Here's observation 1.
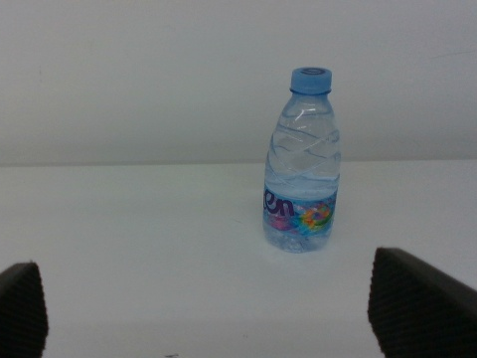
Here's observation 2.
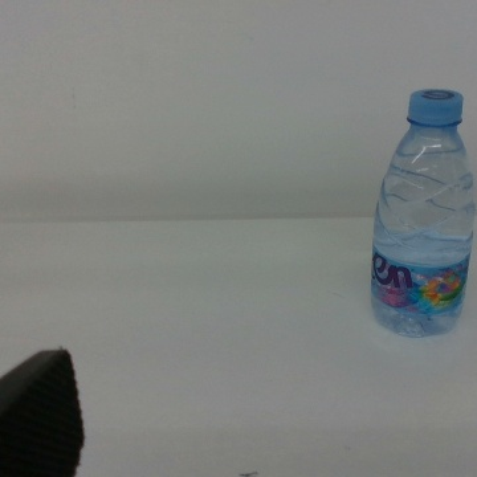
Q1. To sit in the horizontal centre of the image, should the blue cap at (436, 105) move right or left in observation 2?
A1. Left.

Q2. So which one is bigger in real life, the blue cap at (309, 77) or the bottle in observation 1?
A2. The bottle.

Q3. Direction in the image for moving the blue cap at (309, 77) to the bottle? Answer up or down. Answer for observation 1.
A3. Down.

